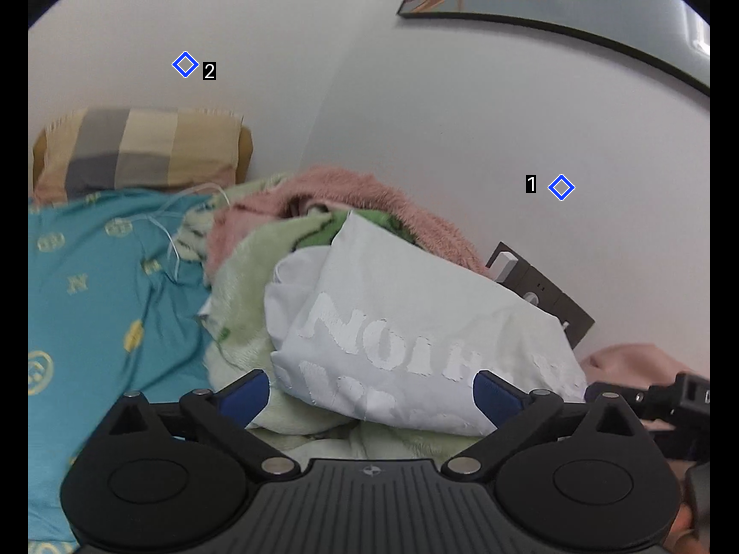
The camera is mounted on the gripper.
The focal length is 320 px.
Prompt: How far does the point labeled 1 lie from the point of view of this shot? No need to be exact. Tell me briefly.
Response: Its depth is about 506 millimetres.

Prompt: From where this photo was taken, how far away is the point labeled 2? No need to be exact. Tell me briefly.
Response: That's 732 millimetres.

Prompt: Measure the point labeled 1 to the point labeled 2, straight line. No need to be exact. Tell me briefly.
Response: Best guess: 1191 millimetres.

